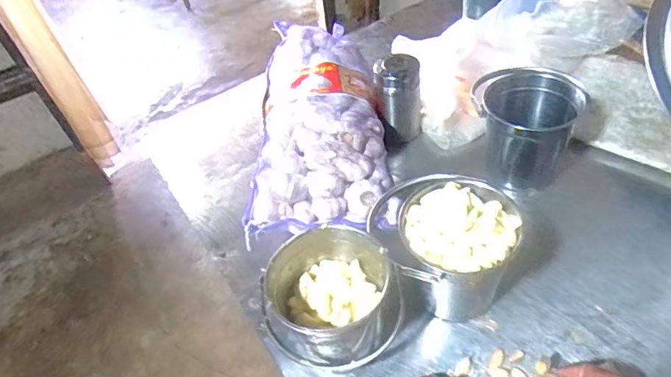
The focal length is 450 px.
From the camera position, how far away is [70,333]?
151.5cm

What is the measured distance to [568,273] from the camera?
59.4cm

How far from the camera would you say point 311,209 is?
640 millimetres

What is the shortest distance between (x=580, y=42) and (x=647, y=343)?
1.880 ft

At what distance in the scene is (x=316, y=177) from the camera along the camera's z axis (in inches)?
24.56

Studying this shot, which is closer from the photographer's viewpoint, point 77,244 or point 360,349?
point 360,349

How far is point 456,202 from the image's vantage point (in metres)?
0.52

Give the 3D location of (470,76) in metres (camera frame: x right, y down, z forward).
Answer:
(0.230, -0.191, 0.774)

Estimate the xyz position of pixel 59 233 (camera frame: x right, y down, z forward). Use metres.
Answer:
(-1.140, 0.184, 1.870)

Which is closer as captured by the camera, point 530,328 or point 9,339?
point 530,328

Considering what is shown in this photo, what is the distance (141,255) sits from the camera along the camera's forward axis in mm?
1789

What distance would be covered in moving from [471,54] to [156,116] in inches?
80.15

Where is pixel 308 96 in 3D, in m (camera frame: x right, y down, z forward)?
(-0.043, -0.145, 0.718)

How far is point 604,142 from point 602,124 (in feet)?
0.12

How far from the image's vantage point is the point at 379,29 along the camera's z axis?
1.09 metres

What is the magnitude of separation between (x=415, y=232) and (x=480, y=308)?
0.492 feet

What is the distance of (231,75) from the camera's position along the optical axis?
2619 mm

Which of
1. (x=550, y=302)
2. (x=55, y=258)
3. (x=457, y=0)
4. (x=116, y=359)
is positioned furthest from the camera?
(x=55, y=258)

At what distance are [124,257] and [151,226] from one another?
156 millimetres

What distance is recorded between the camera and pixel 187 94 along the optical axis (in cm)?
249.8

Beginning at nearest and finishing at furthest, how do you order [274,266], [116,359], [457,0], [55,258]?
1. [274,266]
2. [457,0]
3. [116,359]
4. [55,258]

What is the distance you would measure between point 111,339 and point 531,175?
1409 millimetres

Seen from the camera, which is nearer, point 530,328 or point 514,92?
point 530,328
